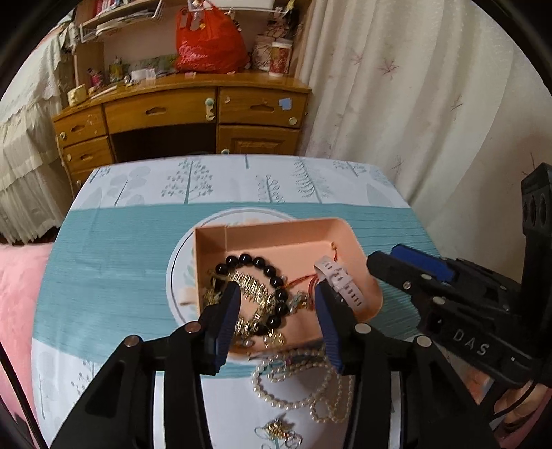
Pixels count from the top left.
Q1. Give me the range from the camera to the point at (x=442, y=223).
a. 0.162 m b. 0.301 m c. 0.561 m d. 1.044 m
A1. b. 0.301 m

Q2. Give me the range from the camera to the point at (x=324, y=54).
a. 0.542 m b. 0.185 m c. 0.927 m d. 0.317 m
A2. a. 0.542 m

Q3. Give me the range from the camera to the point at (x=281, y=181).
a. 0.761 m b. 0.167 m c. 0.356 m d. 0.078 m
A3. c. 0.356 m

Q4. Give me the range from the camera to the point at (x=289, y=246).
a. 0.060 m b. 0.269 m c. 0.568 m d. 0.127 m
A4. b. 0.269 m

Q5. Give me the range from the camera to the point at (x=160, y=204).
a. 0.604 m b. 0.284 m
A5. b. 0.284 m

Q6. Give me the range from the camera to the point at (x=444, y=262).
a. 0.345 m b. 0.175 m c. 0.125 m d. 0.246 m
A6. c. 0.125 m

